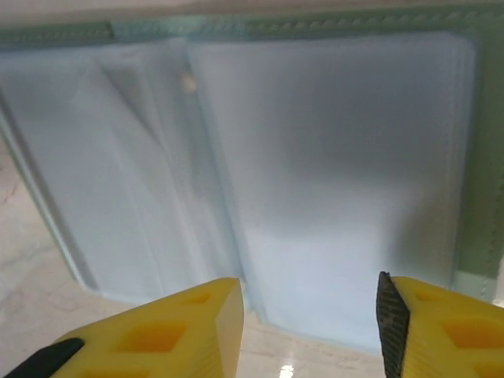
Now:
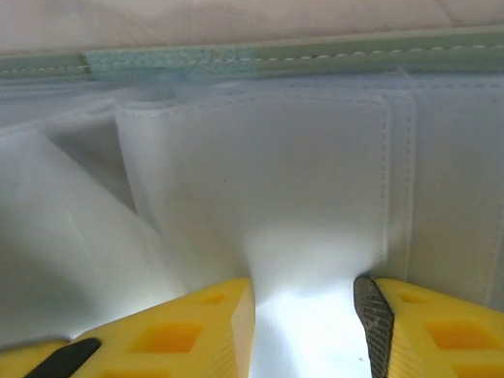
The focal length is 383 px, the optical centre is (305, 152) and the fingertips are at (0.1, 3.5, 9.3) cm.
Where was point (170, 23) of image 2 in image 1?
out of view
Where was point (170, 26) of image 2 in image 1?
out of view
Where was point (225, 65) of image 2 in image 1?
[224, 32]
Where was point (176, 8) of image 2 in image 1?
out of view
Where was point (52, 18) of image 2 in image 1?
out of view
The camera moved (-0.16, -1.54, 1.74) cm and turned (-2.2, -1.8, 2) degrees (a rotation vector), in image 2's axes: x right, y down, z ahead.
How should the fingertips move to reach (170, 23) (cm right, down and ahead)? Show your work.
Same point in image 1: out of view, so can't triangulate
Estimated depth ~ 7.5 cm
Right of the camera = (x - centre x) * depth / focal length = (170 - 305) * 7.5 / 383 = -2.6 cm
Down from the camera = (y - centre y) * depth / focal length = (23 - 152) * 7.5 / 383 = -2.5 cm
From the fingertips = (right, down, depth) - fingertips = (-2.6, -2.5, 7.5) - (0.1, 3.5, 9.3) = (-2.7, -6.0, -1.8) cm
Between the fingers? no
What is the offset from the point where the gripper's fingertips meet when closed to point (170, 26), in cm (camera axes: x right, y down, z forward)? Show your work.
Same point in image 1: out of view, so can't triangulate
Estimated depth ~ 7.6 cm
Right of the camera = (x - centre x) * depth / focal length = (170 - 305) * 7.6 / 383 = -2.7 cm
Down from the camera = (y - centre y) * depth / focal length = (26 - 152) * 7.6 / 383 = -2.5 cm
From the fingertips = (right, down, depth) - fingertips = (-2.7, -2.5, 7.6) - (0.1, 3.5, 9.3) = (-2.8, -6.0, -1.7) cm
Between the fingers? no
